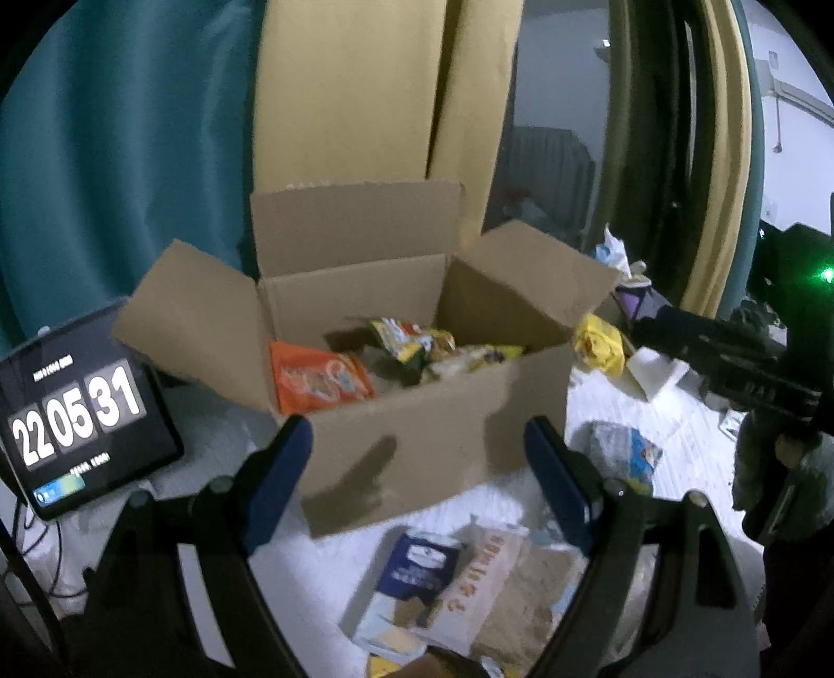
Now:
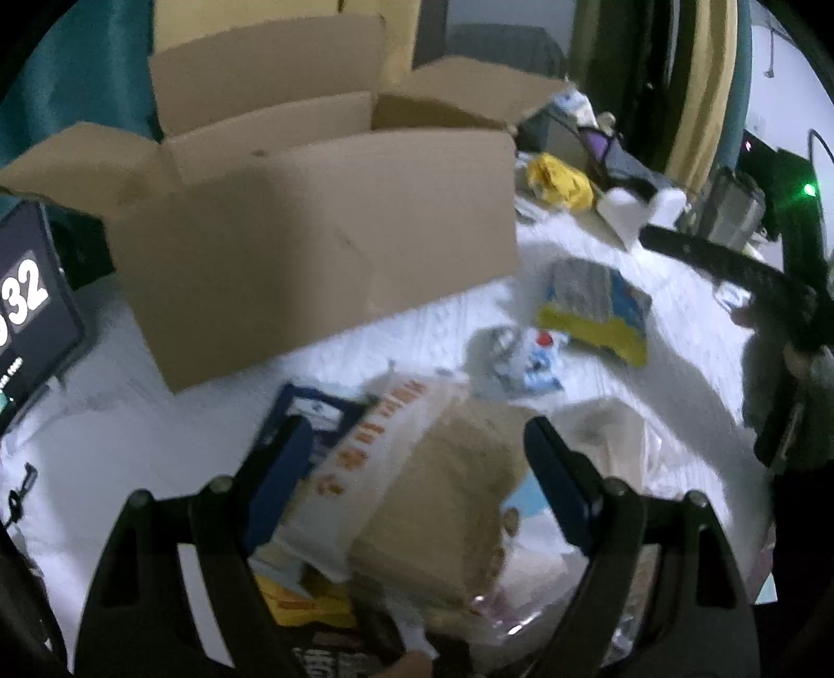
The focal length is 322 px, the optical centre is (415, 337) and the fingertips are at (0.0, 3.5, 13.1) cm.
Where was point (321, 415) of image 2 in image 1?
[431, 557]
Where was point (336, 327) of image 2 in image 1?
[439, 497]
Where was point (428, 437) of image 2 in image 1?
[512, 575]
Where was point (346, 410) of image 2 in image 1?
[447, 553]
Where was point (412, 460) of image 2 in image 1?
[504, 591]
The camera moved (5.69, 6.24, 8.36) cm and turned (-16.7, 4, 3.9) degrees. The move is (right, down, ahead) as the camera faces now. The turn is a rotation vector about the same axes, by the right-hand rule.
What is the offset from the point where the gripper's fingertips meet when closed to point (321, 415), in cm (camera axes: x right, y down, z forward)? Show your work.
Same point in image 1: (431, 557)
Lens distortion: too large to triangulate
Depth ~ 16.5 cm
Right of the camera ~ -5.1 cm
Down from the camera ~ 4.2 cm
From the fingertips = (right, down, depth) - fingertips = (-5.1, 4.2, 16.5) - (0.0, 3.5, 13.1) = (-5.1, 0.7, 3.4) cm
If I closed now, would that point be between the fingertips? no
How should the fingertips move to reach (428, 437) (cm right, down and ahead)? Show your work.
Same point in image 1: (512, 575)
Lens distortion: too large to triangulate
Depth ~ 13.1 cm
Right of the camera = (x - centre x) * depth / focal length = (428 - 415) * 13.1 / 322 = 0.5 cm
Down from the camera = (y - centre y) * depth / focal length = (437 - 337) * 13.1 / 322 = 4.1 cm
From the fingertips = (right, down, depth) - fingertips = (0.5, 4.1, 13.1) - (0.0, 3.5, 13.1) = (0.5, 0.6, 0.0) cm
If I closed now, would that point be between the fingertips? yes
